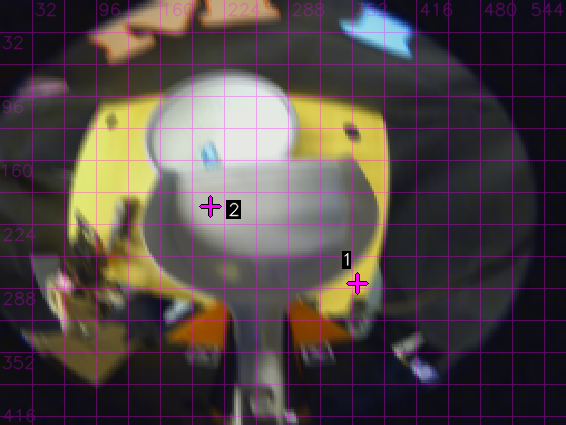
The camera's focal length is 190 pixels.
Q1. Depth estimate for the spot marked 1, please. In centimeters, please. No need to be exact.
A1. 50 centimeters.

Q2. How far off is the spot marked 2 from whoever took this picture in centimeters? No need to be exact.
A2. 16 centimeters.

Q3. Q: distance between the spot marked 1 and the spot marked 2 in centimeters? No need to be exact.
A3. 51 centimeters.

